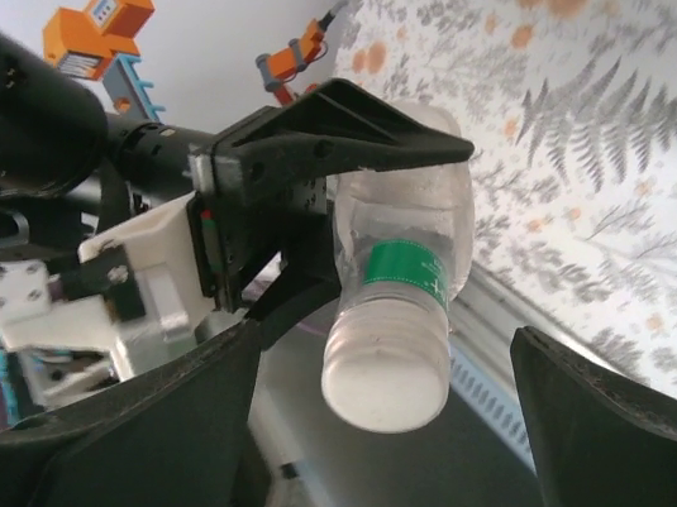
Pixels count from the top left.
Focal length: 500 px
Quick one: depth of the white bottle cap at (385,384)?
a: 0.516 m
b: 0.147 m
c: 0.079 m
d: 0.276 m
b
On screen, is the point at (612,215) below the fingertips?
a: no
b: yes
a
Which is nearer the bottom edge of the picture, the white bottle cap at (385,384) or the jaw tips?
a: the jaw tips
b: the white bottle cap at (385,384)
b
